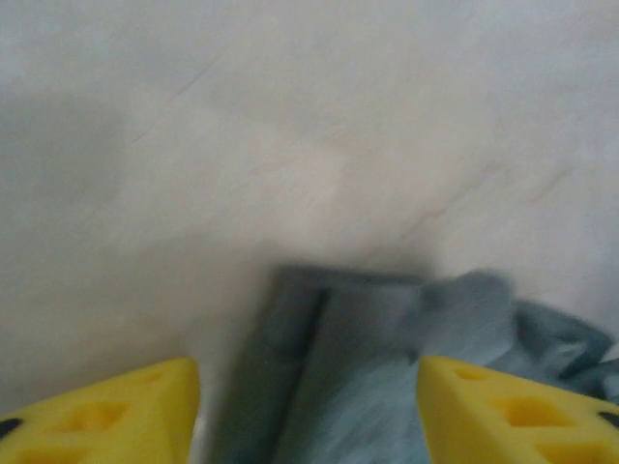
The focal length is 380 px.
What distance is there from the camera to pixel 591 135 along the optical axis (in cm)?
19.1

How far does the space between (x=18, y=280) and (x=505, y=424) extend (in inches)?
3.51

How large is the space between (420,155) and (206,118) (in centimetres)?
7.2

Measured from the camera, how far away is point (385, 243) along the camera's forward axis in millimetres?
122

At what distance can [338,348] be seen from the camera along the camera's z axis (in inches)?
3.72

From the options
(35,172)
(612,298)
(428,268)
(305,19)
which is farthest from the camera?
(612,298)

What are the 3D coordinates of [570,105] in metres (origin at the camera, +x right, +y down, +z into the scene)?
(0.123, -0.059, 0.174)

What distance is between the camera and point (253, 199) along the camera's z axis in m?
0.094

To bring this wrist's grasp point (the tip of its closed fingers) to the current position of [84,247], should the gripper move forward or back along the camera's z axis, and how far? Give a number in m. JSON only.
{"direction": "back", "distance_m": 0.017}

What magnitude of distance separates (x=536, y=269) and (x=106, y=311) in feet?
0.608

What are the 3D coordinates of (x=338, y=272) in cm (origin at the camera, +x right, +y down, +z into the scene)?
(1.0, 1.1, 11.2)

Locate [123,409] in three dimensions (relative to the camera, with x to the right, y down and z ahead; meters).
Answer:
(-0.033, 0.032, 0.069)

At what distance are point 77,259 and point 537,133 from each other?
0.176 metres

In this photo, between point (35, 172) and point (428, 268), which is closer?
point (35, 172)

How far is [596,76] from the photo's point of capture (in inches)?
7.20

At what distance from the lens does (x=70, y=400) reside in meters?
0.069

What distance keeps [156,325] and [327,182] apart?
57mm

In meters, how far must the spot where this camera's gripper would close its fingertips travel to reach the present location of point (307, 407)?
0.008

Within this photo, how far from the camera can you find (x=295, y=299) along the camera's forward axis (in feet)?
0.335

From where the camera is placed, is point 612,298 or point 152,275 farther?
point 612,298

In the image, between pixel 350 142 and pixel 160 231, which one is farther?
pixel 350 142

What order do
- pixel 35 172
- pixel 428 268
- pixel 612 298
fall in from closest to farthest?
pixel 35 172, pixel 428 268, pixel 612 298

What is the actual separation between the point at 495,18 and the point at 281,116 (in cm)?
9.6

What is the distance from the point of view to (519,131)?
154mm

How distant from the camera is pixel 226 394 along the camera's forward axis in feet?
0.325

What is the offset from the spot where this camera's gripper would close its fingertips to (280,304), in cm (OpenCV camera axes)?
(-0.7, -1.6, 1.0)

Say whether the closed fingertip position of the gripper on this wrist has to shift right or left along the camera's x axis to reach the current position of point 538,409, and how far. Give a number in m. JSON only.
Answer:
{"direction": "right", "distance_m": 0.043}
